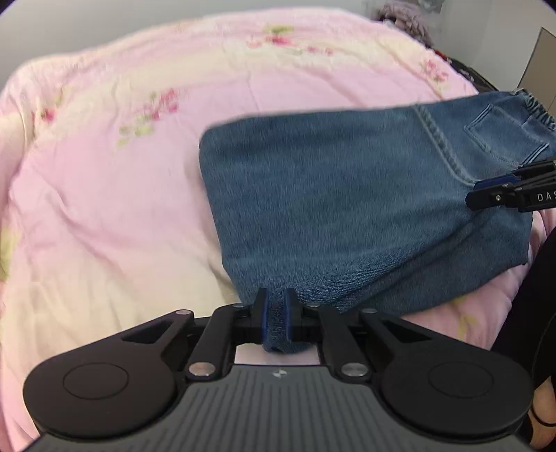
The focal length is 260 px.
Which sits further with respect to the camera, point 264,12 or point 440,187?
point 264,12

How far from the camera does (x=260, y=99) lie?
13.76 inches

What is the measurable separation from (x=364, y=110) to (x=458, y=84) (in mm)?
373

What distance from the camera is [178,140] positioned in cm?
30.2

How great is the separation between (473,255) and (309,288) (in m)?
0.18

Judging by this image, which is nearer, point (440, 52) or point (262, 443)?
point (262, 443)

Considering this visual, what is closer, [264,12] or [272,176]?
[272,176]

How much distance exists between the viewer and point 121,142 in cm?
30.3

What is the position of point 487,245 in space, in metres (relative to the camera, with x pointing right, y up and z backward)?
(0.220, -0.014, -0.209)

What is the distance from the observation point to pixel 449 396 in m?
0.04

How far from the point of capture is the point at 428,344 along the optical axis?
0.212 feet

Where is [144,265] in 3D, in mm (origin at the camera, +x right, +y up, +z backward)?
(-124, -30, -217)

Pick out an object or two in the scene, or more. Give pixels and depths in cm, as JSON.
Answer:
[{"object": "pants", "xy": [278, 330], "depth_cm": 15.8}, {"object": "pink floral bed cover", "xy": [121, 173], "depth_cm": 27.3}]

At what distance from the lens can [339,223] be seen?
0.22 m

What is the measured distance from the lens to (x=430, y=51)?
1.606 feet

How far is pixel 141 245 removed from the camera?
0.23 m

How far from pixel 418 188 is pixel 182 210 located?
24.7 cm

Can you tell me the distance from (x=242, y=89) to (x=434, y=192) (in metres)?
0.31
